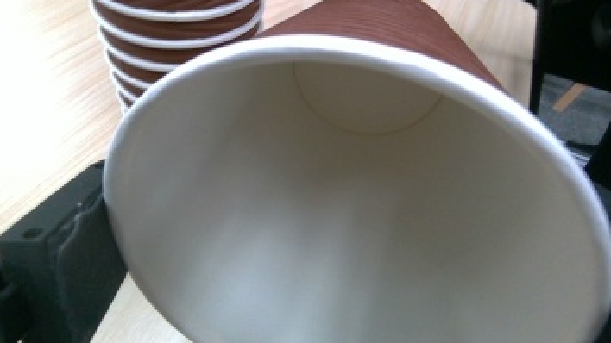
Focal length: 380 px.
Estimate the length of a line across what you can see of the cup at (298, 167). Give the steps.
Physical size ≈ 6.6 cm
Edges: (106, 167), (577, 167)
Size in the image = 577 − 106 = 471 px
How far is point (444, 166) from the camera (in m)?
0.09
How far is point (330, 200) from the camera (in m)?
0.12
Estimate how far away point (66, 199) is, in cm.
6.1
